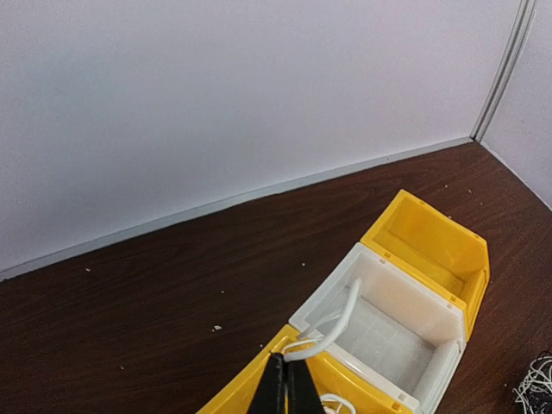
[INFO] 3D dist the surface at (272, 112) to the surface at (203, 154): 0.115 meters.
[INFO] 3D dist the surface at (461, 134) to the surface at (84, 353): 0.908 meters.
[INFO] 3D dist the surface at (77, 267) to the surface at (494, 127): 0.979 meters.
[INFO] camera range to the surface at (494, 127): 0.626 meters.
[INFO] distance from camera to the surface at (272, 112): 0.394 meters.
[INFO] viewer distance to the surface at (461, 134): 0.661 meters.
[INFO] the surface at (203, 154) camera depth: 0.394 meters.
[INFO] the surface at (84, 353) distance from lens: 0.272 meters.
